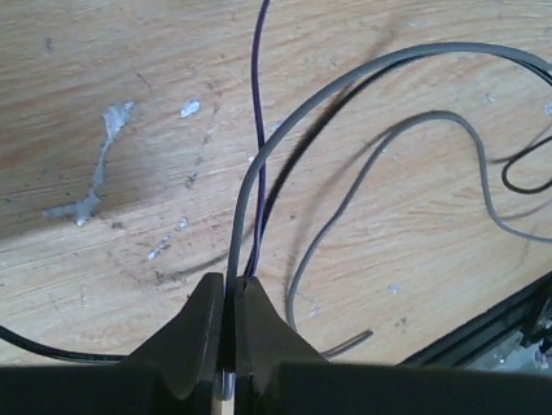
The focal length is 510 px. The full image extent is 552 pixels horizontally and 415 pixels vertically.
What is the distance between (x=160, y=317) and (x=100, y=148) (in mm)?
74

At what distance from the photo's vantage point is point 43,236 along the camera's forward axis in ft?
0.47

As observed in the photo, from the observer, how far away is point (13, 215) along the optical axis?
135 millimetres

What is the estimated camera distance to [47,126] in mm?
131

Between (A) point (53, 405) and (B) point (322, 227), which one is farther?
(B) point (322, 227)

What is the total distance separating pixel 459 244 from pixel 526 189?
0.07 meters

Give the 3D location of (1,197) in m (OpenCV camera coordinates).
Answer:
(-0.074, -0.003, 0.131)

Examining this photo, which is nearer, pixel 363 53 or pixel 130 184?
pixel 130 184

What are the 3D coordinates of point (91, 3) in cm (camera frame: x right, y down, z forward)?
(-4.6, -5.1, 12.5)

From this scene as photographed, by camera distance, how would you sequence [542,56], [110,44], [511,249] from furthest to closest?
[511,249]
[542,56]
[110,44]

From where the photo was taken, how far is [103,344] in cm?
17.6

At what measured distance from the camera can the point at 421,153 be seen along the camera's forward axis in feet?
0.82

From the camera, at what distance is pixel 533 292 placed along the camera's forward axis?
456 mm

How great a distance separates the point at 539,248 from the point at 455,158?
193 millimetres

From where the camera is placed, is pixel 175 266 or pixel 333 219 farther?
pixel 333 219

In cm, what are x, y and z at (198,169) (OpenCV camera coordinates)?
(-2.6, -1.3, 16.9)

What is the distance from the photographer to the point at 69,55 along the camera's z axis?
12.7 centimetres

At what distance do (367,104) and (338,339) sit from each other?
136 millimetres

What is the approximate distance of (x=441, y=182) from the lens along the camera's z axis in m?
0.27

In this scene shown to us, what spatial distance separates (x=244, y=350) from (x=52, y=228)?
0.09m

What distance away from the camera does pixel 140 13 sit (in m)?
0.13

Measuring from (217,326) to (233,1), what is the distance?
98 millimetres

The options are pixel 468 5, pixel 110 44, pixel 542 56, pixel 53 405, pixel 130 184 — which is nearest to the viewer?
pixel 53 405
